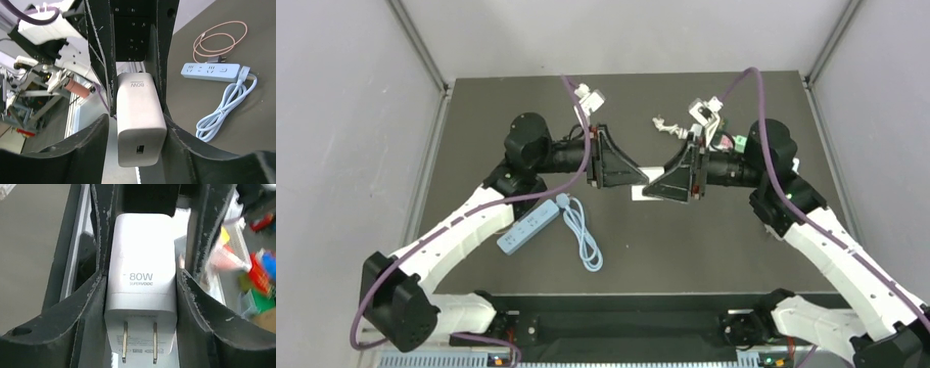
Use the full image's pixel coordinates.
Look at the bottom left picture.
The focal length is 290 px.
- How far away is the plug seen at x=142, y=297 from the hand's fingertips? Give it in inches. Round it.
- 1 inch
